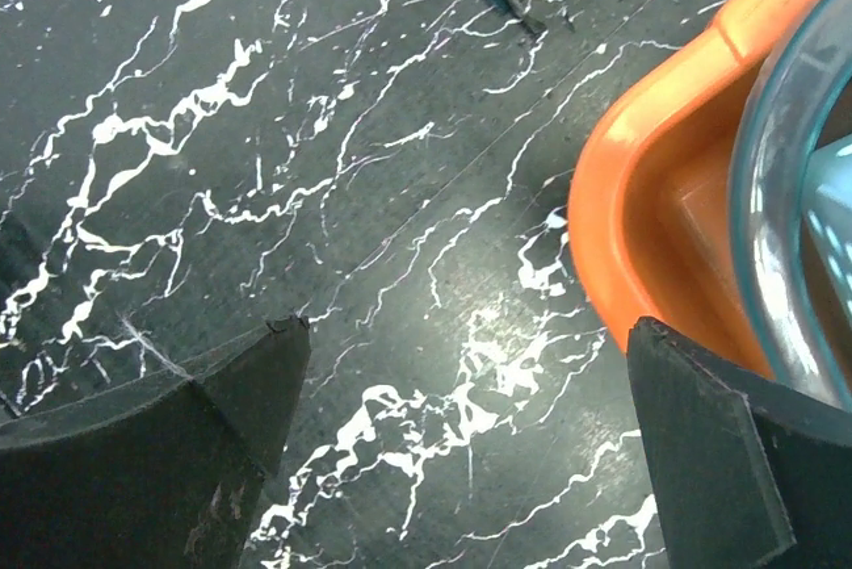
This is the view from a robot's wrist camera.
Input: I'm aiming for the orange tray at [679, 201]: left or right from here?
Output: right
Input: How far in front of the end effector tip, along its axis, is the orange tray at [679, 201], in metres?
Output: 0.105
